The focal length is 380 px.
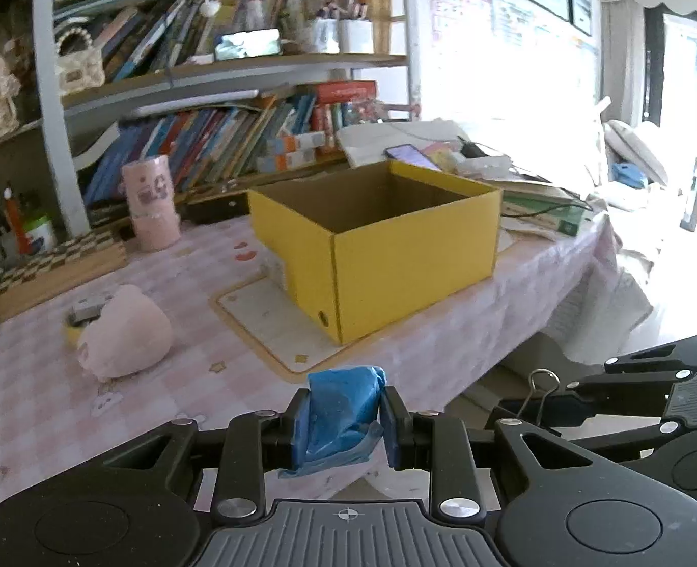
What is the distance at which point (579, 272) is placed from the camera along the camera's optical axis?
75.5 centimetres

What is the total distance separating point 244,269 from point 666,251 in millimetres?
1978

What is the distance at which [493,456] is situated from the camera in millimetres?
85

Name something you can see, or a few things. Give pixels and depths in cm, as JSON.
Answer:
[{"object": "crumpled blue bag", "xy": [340, 414], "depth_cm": 13.3}, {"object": "chessboard box", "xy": [58, 269], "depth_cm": 51.3}, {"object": "pink plush", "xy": [124, 332], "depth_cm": 32.5}, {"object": "pink checked table", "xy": [43, 411], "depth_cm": 29.6}, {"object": "open yellow box", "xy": [373, 248], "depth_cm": 35.1}, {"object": "pink cup", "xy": [152, 208], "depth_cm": 60.8}]

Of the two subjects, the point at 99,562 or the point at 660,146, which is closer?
the point at 99,562

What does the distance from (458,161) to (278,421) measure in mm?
835

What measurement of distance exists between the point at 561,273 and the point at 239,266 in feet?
1.89

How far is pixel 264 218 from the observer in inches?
17.99

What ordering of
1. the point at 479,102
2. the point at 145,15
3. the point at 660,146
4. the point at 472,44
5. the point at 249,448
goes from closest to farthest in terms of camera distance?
the point at 249,448 < the point at 145,15 < the point at 472,44 < the point at 479,102 < the point at 660,146

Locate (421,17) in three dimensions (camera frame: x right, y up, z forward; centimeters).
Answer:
(30.6, 113.4, 130.8)

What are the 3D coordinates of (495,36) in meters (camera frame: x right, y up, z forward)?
(0.778, 1.333, 1.616)

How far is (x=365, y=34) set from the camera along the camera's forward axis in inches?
34.74

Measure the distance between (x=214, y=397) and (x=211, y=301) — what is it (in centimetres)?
17.8

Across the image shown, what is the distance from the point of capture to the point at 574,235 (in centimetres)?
60.0

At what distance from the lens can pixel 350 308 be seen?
0.37 m

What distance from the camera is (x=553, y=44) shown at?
1.98 metres

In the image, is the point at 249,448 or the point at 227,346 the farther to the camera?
the point at 227,346

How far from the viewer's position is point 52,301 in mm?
504
